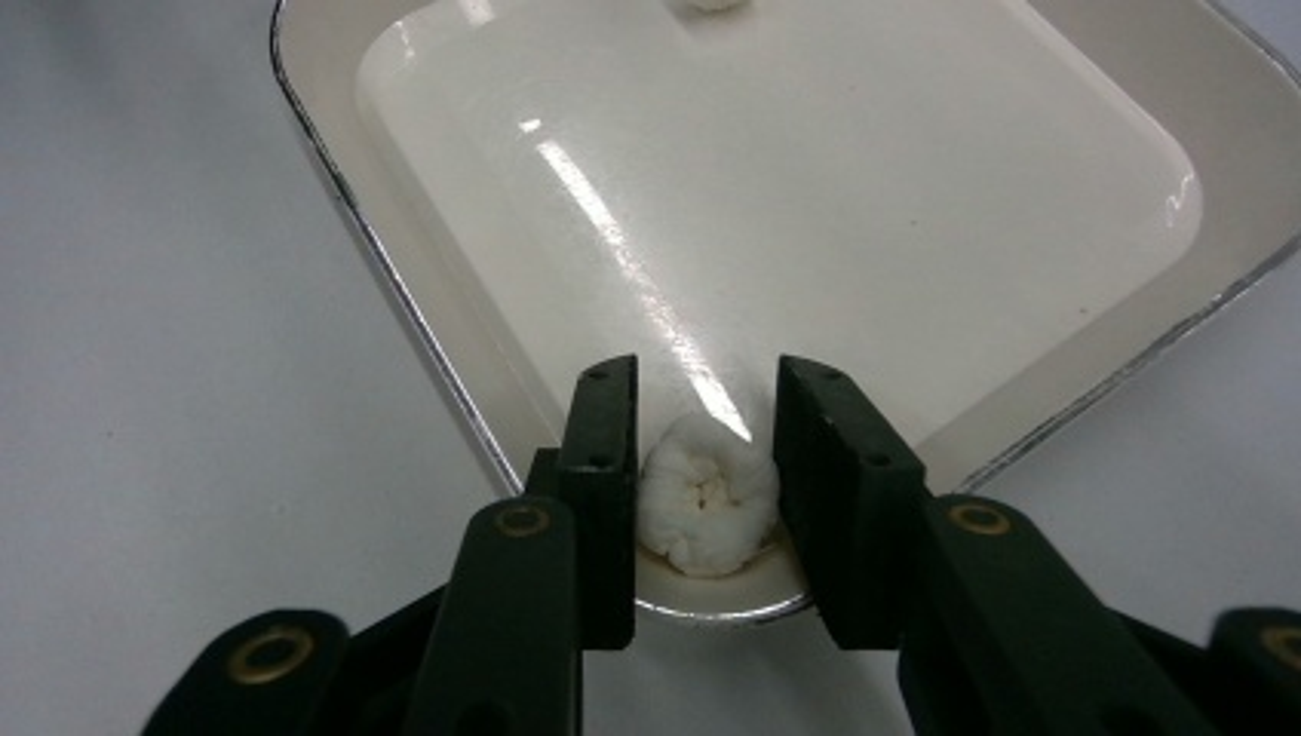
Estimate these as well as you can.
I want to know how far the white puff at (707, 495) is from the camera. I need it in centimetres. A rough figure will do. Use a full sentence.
The white puff at (707, 495) has a depth from the camera of 9 centimetres.
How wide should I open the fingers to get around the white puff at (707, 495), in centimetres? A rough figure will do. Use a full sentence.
The breadth of the white puff at (707, 495) is about 2 centimetres.
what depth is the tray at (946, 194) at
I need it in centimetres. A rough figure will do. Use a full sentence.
Looking through the camera, the tray at (946, 194) is about 13 centimetres away.
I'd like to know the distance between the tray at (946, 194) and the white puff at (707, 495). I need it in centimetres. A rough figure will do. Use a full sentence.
Taking depth into account, the tray at (946, 194) and the white puff at (707, 495) are 8 centimetres apart.
